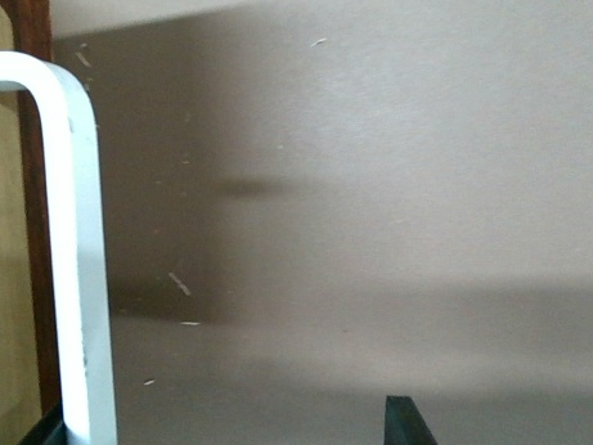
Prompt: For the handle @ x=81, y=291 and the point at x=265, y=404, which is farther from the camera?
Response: the point at x=265, y=404

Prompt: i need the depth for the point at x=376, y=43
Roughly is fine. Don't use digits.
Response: twenty-four centimetres

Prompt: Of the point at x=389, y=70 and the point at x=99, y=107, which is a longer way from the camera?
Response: the point at x=99, y=107

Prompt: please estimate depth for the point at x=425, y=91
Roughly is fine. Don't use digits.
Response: twenty-four centimetres

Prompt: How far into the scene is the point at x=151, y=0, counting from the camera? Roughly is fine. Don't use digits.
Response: twenty-seven centimetres

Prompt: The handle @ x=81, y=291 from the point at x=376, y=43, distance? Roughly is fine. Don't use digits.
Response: eighteen centimetres

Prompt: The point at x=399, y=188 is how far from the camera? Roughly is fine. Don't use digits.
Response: twenty-four centimetres

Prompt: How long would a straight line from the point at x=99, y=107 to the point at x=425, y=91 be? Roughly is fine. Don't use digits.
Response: eighteen centimetres

